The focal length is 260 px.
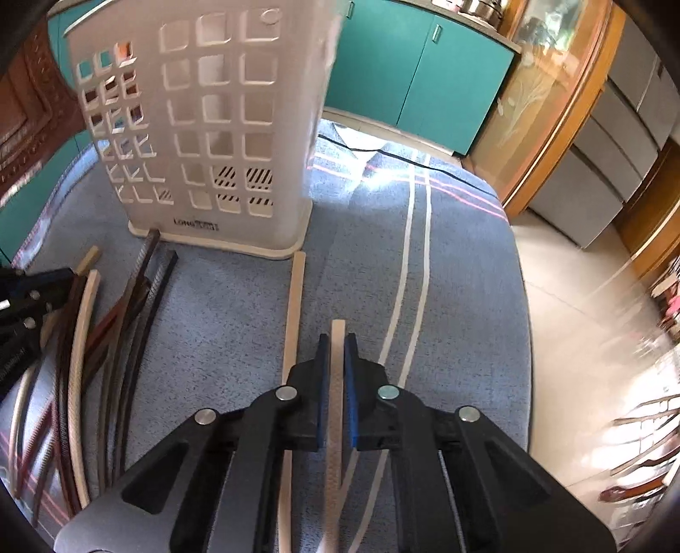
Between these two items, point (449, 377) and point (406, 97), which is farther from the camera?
point (406, 97)

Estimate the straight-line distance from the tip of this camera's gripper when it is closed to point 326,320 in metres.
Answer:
0.017

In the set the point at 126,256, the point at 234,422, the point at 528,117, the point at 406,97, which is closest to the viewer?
the point at 234,422

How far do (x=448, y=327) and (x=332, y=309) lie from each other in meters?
0.067

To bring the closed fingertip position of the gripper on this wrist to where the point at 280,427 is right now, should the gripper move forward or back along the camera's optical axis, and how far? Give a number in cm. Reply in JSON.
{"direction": "back", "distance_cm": 6.1}

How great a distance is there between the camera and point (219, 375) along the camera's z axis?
0.111 metres

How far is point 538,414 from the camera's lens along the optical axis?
0.580 metres

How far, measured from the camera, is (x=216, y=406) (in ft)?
0.335

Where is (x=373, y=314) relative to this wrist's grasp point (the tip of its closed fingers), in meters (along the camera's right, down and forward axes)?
(0.019, -0.015, 0.012)

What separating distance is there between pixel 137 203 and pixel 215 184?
6.8 cm

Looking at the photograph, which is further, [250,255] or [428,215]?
[428,215]

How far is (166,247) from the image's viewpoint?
0.475 ft

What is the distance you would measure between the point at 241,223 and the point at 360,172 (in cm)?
11.8

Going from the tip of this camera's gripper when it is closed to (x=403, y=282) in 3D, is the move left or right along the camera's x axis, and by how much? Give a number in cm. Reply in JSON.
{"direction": "right", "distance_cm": 3.9}

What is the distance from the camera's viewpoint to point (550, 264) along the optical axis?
98.1cm

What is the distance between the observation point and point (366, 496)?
87 mm

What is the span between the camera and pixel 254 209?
0.432 ft

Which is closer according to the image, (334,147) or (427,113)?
(334,147)

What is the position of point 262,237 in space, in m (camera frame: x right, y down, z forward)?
(-0.044, -0.023, 0.149)

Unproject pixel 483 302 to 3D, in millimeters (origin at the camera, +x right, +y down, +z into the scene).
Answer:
(94, 17, 148)

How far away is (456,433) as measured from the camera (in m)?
0.061

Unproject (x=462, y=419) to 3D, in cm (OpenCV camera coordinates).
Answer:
(3.7, 4.2, 6.3)

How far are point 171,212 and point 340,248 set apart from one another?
110 millimetres

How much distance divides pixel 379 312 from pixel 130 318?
14.3 cm

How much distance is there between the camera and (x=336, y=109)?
4.076ft

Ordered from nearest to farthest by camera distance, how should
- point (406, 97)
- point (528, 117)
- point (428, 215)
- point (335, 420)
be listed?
point (335, 420) < point (428, 215) < point (528, 117) < point (406, 97)

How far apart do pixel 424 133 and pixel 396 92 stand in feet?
0.919
